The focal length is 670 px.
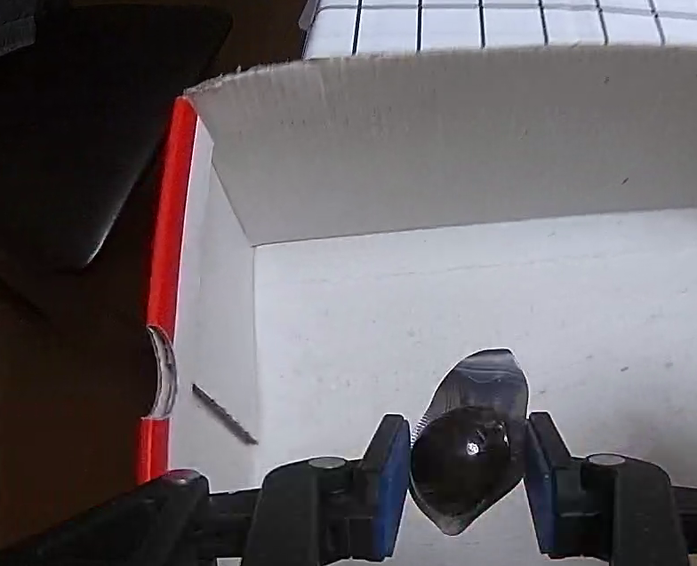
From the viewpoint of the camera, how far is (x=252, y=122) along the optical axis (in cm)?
24.7

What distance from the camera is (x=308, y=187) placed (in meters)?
0.284

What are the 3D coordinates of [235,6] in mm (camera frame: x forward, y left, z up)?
(1472, 286, 645)

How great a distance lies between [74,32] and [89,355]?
0.540m

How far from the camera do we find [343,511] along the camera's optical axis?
0.104 m

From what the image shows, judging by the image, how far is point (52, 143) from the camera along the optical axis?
2.608ft

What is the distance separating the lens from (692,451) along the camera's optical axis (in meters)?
0.250

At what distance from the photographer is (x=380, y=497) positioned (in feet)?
0.350

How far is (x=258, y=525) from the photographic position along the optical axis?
85 mm

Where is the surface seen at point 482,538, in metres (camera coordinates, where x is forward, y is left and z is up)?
(0.248, -0.050, -0.102)

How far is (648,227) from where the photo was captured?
29.8 centimetres

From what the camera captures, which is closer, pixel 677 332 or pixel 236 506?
pixel 236 506

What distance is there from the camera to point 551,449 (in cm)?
11.7

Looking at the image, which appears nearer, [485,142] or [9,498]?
[485,142]

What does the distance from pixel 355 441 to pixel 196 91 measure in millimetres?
153

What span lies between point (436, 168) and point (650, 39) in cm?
19.6

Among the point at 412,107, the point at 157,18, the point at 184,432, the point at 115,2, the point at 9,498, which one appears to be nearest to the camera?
the point at 184,432

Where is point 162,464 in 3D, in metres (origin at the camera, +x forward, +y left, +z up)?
(0.175, 0.053, -0.049)

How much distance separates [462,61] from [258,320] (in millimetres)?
147

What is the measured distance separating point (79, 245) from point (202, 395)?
567 mm

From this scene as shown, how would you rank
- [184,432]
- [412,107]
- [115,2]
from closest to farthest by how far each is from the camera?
[184,432] < [412,107] < [115,2]

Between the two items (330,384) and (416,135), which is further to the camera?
(330,384)

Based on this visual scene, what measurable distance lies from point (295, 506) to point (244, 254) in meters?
0.218
